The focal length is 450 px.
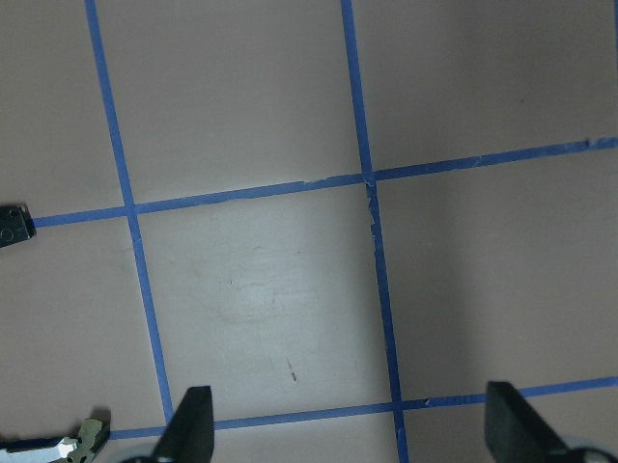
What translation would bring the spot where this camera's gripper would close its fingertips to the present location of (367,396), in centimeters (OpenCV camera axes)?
(4.6, 11.4, 30.8)

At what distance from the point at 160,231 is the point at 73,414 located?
0.229 metres

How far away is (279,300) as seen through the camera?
458mm

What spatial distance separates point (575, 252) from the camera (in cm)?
43.7

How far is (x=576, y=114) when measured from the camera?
1.374 feet

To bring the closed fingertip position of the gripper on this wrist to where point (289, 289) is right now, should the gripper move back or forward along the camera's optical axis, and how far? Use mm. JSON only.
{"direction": "forward", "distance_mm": 296}

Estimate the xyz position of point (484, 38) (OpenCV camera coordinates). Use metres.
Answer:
(0.160, -0.181, 0.413)

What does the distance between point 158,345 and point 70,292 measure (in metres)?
0.108

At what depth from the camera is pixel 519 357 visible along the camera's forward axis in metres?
0.455

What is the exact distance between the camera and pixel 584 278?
0.440m

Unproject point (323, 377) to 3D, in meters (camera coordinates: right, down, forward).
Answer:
(0.012, 0.151, 0.467)

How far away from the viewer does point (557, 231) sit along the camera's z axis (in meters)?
0.435

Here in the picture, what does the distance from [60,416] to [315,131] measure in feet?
1.350

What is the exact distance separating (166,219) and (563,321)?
16.18 inches

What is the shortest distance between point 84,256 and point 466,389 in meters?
0.417

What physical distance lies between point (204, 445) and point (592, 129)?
44.2cm

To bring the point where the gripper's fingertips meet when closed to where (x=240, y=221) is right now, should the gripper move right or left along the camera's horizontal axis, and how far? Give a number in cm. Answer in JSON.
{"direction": "left", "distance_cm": 8.3}

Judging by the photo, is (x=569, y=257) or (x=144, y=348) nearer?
(x=569, y=257)

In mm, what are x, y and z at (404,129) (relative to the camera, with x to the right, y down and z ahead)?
(88, -99, 428)

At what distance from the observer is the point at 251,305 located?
460 mm

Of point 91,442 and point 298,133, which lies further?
point 91,442

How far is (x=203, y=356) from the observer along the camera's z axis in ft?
1.543

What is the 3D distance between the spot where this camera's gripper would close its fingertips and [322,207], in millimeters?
294

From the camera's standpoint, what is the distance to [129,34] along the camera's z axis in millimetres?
427

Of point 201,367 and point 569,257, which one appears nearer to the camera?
point 569,257
